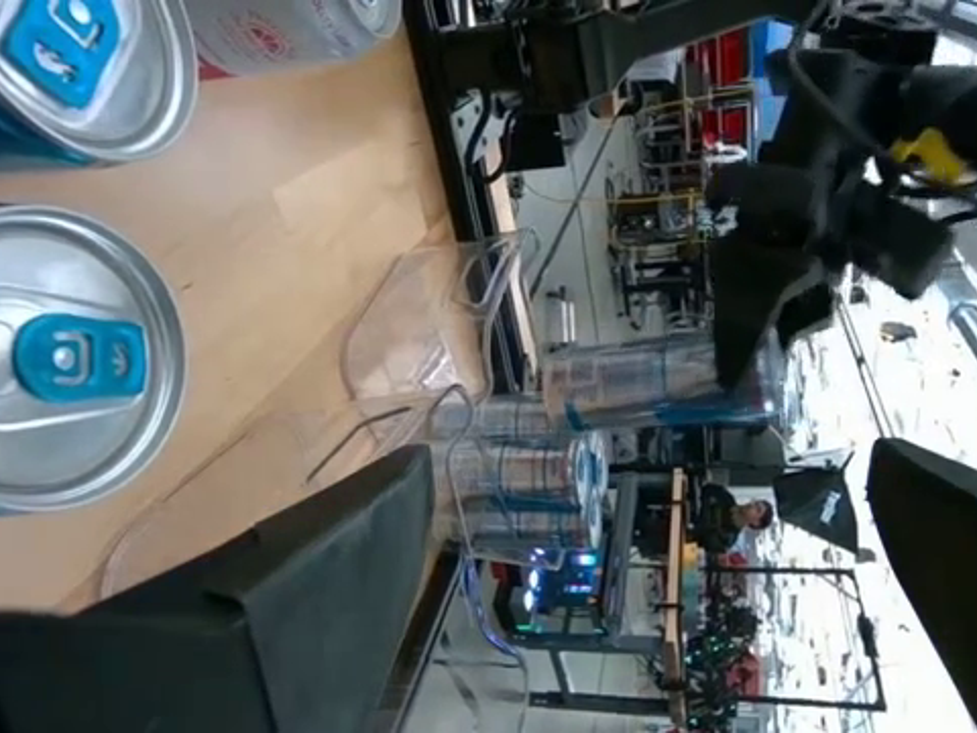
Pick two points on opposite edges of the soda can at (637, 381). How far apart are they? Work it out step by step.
Real size ≈ 14.8 cm
Edges: (543, 385), (783, 375)
Size in pixels = √((783 - 543)² + (385 - 375)²) = 240 px
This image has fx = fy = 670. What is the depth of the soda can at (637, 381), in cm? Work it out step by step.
Depth = focal length × real size / size in pixels = 670 × 14.8 / 240 = 41.3 cm
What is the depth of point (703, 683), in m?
3.20
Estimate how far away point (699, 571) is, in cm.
338.7
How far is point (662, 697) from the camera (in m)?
3.10
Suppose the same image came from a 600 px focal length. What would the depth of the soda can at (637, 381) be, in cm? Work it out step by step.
Depth = focal length × real size / size in pixels = 600 × 14.8 / 240 = 37.0 cm
